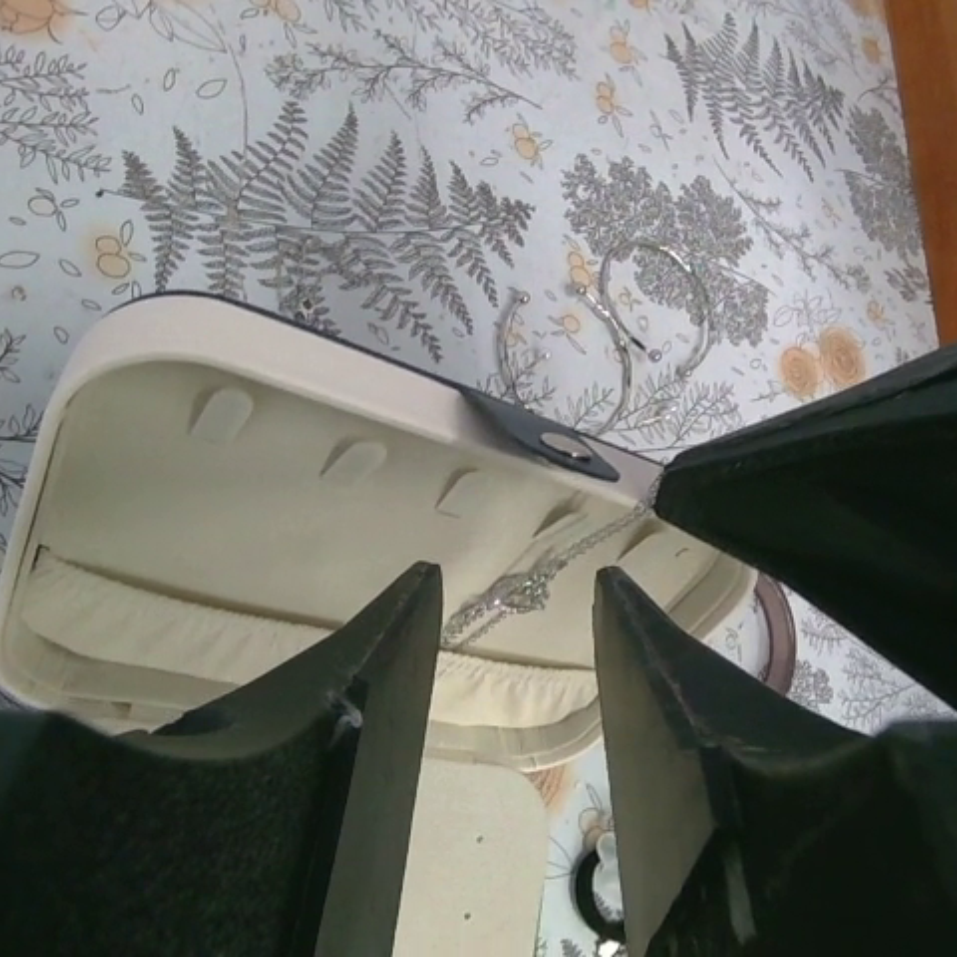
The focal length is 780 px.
### If every pixel's x were replaced by width minus x, which side would the case at column 240, row 473 land on, left or right?
right

### Assuming grippers parked at each side edge of the image and the closer one picks things up, will the left gripper pick up the case at column 240, row 473?
yes

